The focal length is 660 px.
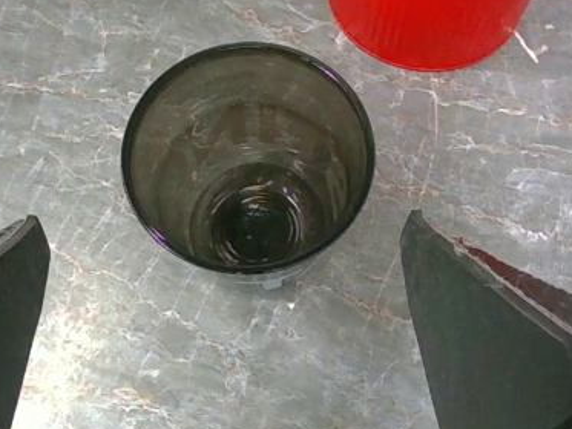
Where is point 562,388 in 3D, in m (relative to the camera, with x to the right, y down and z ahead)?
(0.032, 0.020, 0.083)

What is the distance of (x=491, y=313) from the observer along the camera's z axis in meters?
0.104

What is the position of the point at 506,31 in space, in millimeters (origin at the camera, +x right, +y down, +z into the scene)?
(112, -94, 340)

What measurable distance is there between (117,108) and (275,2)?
10.6cm

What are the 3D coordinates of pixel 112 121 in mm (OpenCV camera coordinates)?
(-91, -49, 340)

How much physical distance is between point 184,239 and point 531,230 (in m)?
0.162

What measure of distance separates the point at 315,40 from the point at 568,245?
0.161 meters

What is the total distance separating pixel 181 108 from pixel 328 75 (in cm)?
5.9

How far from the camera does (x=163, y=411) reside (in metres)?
0.294

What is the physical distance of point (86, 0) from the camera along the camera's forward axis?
365mm

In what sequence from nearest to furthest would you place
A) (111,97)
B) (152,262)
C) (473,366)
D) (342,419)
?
(473,366) < (342,419) < (152,262) < (111,97)

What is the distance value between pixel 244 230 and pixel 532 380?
0.764 ft

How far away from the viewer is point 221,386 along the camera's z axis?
0.298m

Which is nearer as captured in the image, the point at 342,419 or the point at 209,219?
the point at 342,419

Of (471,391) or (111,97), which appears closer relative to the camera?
(471,391)

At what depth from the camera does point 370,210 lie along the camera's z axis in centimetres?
32.4

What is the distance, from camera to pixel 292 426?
0.293 meters

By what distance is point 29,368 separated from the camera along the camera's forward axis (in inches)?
11.78

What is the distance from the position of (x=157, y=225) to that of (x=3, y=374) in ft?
0.382

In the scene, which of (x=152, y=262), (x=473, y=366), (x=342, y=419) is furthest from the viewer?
(x=152, y=262)

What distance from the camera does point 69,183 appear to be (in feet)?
1.077

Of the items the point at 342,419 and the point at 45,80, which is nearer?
the point at 342,419

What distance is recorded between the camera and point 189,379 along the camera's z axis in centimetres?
29.9
